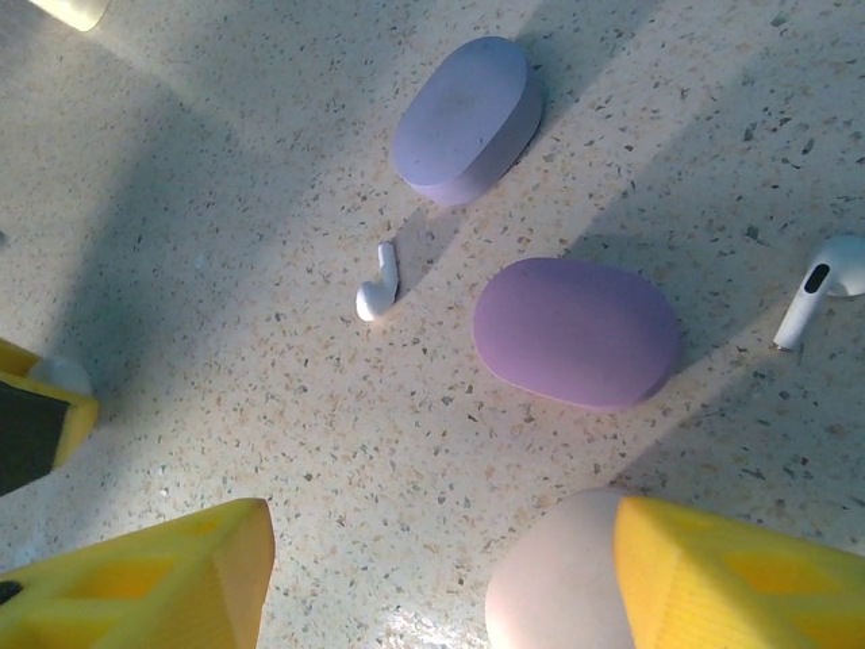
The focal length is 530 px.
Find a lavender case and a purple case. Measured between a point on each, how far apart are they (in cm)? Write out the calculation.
Lavender case: at (466, 115), depth ≈ 18.0 cm
Purple case: at (577, 331), depth ≈ 14.5 cm
Difference across the image ≈ 7.9 cm
Depth difference = 18.0 - 14.5 = 3.5 cm
Total distance = √(difference across the image² + depth difference²) = √(7.9² + 3.5²) = 8.6 cm
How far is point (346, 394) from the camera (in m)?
0.216
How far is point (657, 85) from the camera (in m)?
0.176
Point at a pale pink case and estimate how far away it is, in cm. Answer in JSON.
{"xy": [554, 588], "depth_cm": 13.7}
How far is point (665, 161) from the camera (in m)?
0.170
